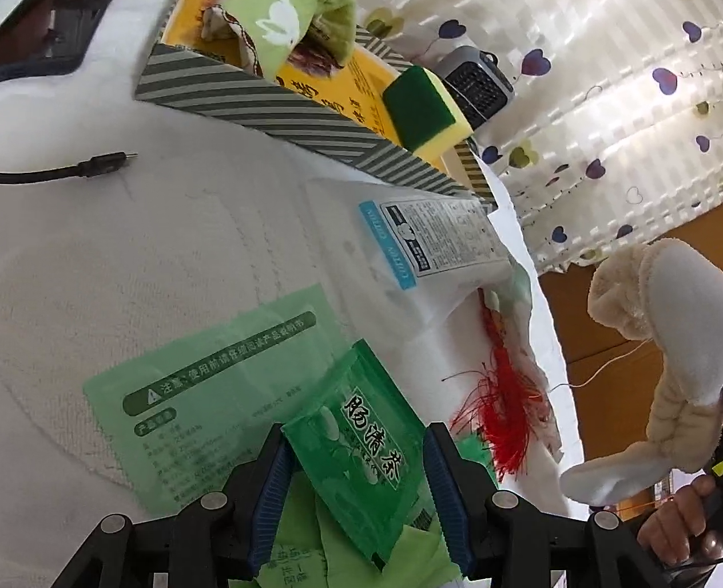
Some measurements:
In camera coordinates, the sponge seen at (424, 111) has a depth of 28.8 cm.
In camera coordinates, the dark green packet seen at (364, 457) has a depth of 12.3 cm.
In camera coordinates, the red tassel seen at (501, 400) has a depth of 25.0 cm.
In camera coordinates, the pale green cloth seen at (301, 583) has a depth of 8.9 cm.
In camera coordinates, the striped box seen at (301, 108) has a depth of 17.3 cm.
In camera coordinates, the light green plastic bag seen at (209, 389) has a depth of 11.2 cm.
